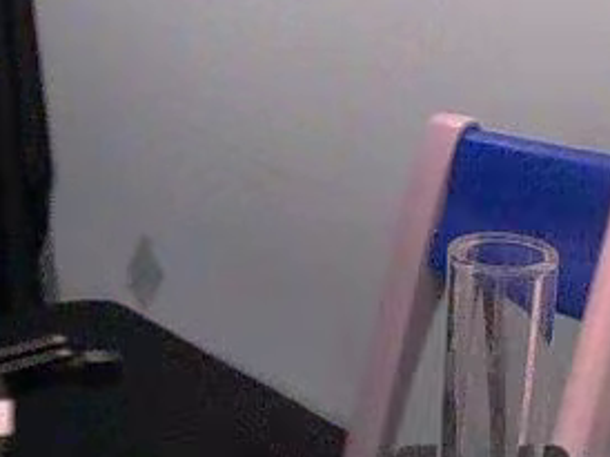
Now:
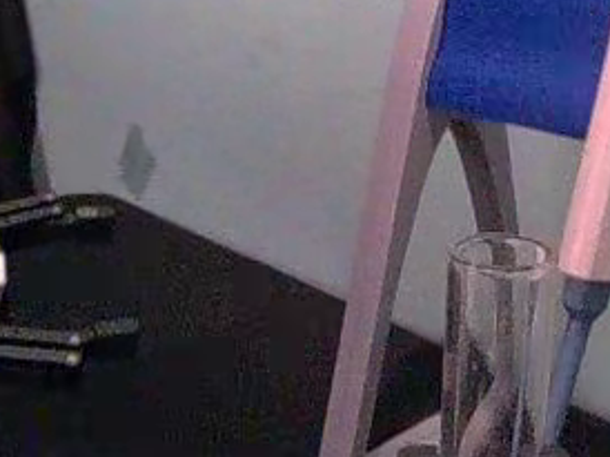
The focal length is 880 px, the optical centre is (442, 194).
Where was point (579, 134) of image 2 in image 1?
[577, 314]
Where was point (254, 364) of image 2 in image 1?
out of view
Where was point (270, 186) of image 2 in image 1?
[275, 309]
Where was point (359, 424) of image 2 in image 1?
out of view
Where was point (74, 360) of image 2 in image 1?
out of view
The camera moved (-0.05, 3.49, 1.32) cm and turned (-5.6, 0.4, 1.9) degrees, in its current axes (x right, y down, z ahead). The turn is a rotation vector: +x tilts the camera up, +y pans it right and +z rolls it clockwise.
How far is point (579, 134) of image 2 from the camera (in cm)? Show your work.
Match in image 1: (577, 314)
Lens distortion: small
Corrected for the turn = (577, 314) rotated by (5.6, -0.4, -1.9) degrees = (572, 223)
Disparity in y = 223 - 134 = 89 px
Pixels from centre = 223 - 194 = 29 px
Depth = (focal length · move down - pixels from centre · move ahead) / disparity = (880 · 3.49 - 29 · 1.32) / 89 = (3071.2 - 38.28) / 89 = 3032.92 / 89 = 34.1 cm
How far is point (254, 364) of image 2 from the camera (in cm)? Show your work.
Match in image 1: out of view, so can't triangulate
Depth ≈ 58.0 cm
